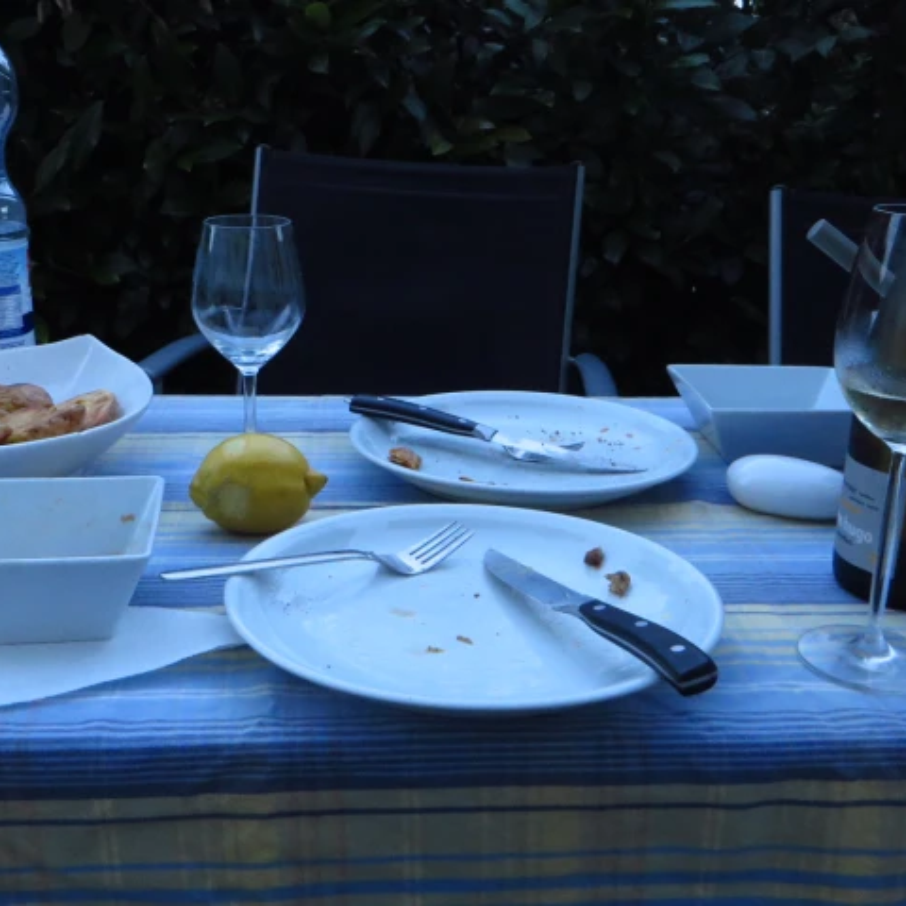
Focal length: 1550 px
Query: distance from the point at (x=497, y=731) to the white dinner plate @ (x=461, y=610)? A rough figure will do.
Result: Around 4 inches.
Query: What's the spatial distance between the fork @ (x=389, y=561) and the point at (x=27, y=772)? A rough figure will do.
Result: Around 10 inches.
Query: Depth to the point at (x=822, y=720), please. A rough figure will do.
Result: Around 30 inches.
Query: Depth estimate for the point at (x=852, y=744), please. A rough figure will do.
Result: Around 29 inches.
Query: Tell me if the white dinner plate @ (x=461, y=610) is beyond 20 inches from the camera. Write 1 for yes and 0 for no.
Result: 1
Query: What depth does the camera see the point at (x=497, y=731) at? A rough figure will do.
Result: Around 29 inches.
